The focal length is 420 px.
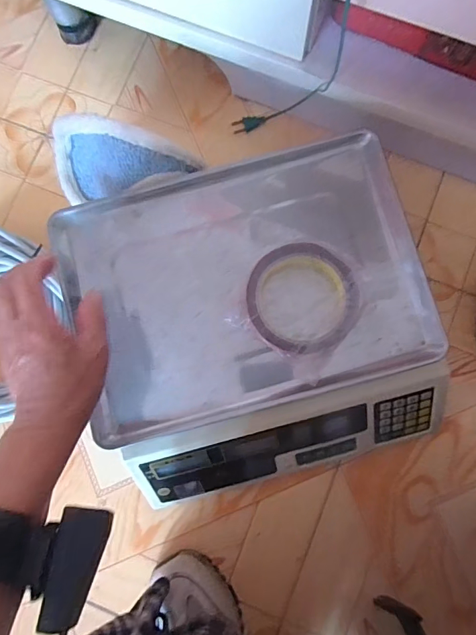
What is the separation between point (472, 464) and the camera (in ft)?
1.618

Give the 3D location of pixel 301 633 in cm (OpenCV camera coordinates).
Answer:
(7.2, 35.8, 47.7)

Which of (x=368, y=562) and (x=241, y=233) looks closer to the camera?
(x=241, y=233)

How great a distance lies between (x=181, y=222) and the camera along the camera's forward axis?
418 millimetres

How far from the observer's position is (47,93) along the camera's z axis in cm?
55.6

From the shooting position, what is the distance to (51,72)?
1.833ft

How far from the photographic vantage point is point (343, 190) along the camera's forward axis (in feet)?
1.352

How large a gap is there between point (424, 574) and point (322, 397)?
0.258 m

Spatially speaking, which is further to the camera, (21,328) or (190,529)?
(190,529)

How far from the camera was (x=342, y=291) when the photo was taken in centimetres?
38.4

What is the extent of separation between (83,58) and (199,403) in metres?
0.490

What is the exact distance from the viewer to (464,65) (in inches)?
16.80

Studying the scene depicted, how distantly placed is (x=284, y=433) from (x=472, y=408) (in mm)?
240

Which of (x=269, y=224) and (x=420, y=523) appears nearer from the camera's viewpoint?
(x=269, y=224)

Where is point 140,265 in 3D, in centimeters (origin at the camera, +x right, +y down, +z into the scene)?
(-9.6, -5.1, 41.4)

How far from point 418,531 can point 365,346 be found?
0.818 feet

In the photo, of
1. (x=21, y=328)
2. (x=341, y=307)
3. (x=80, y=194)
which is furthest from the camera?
(x=80, y=194)

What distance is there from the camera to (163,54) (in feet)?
1.821

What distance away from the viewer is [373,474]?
490mm

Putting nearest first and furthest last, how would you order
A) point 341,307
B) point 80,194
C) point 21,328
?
point 21,328 < point 341,307 < point 80,194

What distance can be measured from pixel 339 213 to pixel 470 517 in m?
0.382

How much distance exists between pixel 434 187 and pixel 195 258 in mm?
328

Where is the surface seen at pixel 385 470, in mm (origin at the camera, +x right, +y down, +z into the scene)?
(173, 178, 490)
